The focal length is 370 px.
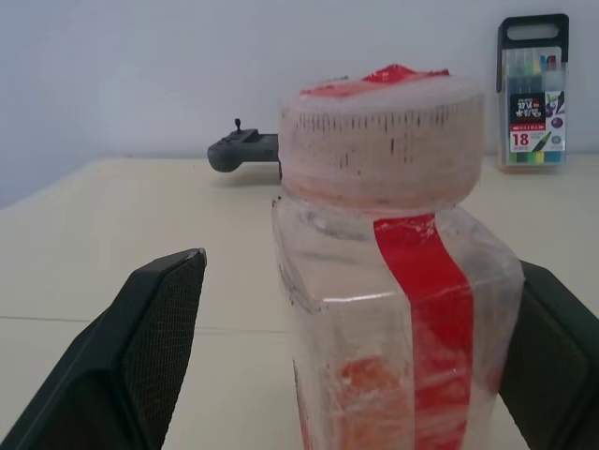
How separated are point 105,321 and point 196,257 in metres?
0.03

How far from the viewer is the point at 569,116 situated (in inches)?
19.92

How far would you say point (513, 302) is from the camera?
7.1cm

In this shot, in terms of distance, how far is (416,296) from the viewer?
0.06 metres

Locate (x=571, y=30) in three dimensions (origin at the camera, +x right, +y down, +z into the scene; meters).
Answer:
(0.346, -0.251, 0.465)

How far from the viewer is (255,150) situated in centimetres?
44.9

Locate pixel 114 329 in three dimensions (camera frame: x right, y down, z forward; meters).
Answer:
(-0.031, 0.017, 0.061)

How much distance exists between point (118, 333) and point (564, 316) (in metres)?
0.08

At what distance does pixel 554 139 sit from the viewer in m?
0.45

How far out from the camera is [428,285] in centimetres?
6.6

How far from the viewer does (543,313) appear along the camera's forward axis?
0.216ft

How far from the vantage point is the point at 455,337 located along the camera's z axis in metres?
0.07

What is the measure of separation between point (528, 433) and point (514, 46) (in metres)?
0.53

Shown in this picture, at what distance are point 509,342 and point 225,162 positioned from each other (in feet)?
1.37

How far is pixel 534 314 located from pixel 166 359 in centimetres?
7.0

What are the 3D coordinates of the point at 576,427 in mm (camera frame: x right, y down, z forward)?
(46, 33, 61)

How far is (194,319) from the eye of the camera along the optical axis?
8.9 centimetres
